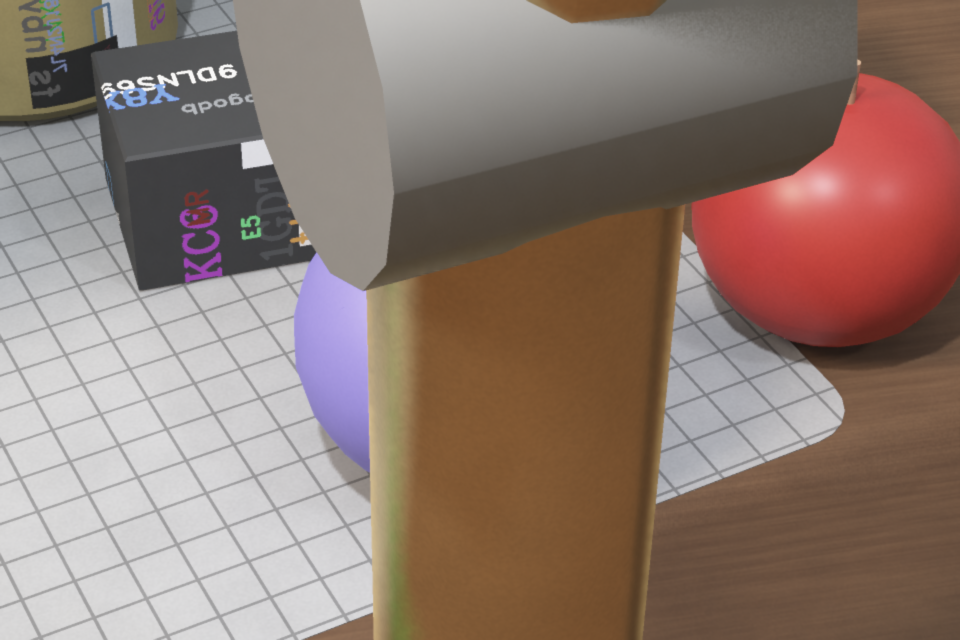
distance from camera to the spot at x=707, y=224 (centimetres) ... 47.6
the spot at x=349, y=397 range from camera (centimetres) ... 42.1
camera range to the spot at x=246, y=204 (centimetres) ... 49.9
